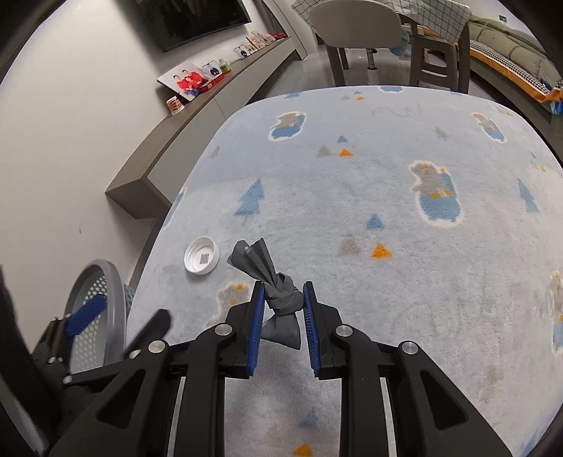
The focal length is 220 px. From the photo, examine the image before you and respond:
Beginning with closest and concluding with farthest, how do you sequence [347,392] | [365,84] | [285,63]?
[347,392]
[365,84]
[285,63]

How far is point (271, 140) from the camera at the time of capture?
11.65 inches

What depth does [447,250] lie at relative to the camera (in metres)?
0.145

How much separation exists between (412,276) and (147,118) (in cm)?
116.3

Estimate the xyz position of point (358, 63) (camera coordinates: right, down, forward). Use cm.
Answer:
(80.2, -189.5, 162.6)

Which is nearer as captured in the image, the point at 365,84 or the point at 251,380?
the point at 251,380

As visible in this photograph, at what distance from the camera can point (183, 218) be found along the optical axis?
0.871 feet

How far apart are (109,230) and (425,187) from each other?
989mm

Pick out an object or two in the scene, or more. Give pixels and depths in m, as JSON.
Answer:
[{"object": "knotted grey plastic scrap", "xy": [278, 299], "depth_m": 0.111}, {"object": "pale blue fleece-covered table", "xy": [387, 281], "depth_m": 0.153}]

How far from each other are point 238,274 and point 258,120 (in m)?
0.289

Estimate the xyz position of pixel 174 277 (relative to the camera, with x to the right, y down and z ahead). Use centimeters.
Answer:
(-12.1, 4.2, 21.9)

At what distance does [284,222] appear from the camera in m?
0.211

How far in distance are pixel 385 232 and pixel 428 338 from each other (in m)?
0.096

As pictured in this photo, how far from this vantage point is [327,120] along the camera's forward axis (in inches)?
11.23

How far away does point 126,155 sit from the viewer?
711 mm

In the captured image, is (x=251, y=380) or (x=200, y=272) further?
(x=200, y=272)

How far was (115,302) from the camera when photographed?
0.684ft

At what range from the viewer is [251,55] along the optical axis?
4.224 feet
